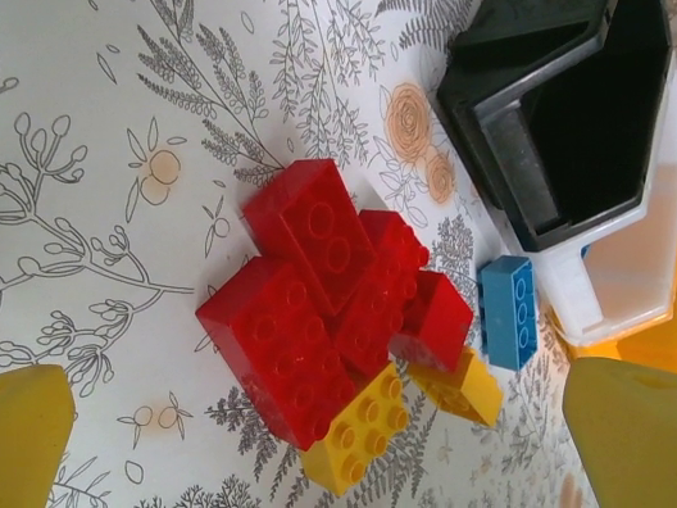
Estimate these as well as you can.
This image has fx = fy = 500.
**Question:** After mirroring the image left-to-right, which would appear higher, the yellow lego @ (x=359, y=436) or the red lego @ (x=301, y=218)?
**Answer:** the red lego

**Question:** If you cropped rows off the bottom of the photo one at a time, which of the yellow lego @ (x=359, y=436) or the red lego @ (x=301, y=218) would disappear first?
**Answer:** the yellow lego

